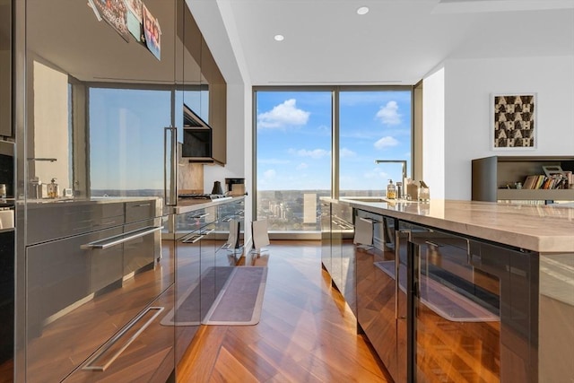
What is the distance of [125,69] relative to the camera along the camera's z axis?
1.00m

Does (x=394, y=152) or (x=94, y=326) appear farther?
(x=394, y=152)

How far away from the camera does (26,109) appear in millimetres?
612

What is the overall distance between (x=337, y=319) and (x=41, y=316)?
1.81 m

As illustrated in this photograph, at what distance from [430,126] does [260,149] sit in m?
3.00

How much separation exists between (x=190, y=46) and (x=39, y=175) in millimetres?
1964

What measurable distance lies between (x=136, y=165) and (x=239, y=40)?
3189 millimetres

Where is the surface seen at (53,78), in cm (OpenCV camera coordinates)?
(-58, -28, 69)

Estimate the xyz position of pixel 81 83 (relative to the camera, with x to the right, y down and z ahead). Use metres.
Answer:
(-0.59, -0.31, 0.79)

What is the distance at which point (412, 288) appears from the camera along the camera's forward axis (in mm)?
1092

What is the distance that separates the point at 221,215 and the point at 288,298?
942 mm

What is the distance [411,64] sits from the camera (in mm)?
4336

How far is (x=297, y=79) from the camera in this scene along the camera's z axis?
4.86 m

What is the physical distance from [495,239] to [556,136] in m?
5.08

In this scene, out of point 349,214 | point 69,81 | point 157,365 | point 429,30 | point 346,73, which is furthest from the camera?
point 346,73

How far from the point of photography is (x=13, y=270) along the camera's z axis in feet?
1.92

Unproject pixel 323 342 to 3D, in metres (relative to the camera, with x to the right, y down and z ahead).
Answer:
(0.23, 0.96, 1.76)

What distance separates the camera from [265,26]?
133 inches

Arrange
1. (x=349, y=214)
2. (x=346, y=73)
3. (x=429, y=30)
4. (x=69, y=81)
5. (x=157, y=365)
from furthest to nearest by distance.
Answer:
1. (x=346, y=73)
2. (x=429, y=30)
3. (x=349, y=214)
4. (x=157, y=365)
5. (x=69, y=81)

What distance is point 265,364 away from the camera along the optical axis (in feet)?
5.08

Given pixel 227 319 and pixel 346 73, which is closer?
pixel 227 319

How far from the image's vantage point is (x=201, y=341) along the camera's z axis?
178 cm

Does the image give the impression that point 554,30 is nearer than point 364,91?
Yes
